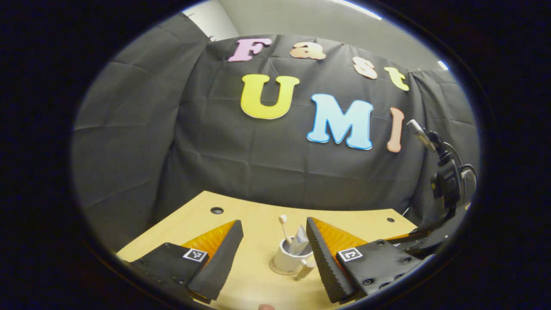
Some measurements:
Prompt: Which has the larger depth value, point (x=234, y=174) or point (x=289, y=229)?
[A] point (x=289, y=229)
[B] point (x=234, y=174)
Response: [B] point (x=234, y=174)

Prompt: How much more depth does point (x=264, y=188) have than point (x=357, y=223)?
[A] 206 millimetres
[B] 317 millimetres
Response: [B] 317 millimetres

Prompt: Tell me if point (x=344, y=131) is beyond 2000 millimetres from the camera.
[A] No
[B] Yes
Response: [A] No

